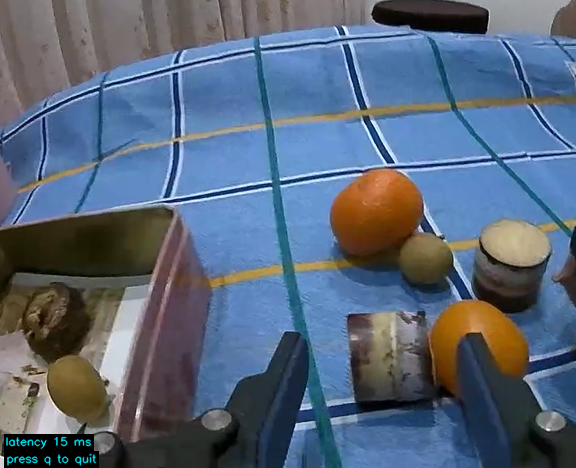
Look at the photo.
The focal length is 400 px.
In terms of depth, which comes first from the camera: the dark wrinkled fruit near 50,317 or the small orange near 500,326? the small orange
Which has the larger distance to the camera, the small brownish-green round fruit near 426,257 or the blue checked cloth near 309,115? the blue checked cloth
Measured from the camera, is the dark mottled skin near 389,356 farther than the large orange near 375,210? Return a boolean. false
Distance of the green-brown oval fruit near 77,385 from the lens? approx. 13.5 cm
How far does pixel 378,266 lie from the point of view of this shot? approx. 19.4 cm
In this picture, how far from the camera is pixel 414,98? approx. 31.3 cm
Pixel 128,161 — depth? approx. 31.6 cm
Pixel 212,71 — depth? approx. 33.3 cm
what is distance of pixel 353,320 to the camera approx. 13.6 cm
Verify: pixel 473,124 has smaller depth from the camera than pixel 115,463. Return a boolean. false
